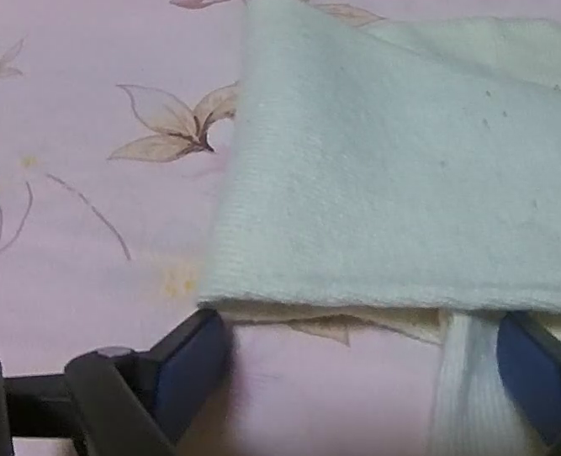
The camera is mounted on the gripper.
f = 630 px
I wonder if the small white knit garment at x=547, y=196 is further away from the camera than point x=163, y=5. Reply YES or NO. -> NO
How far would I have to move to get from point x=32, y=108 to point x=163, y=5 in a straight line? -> 8.4 centimeters
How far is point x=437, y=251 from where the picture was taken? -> 16.4 centimeters
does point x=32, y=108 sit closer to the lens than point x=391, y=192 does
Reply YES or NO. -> NO
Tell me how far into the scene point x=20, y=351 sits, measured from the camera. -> 15.5 centimeters
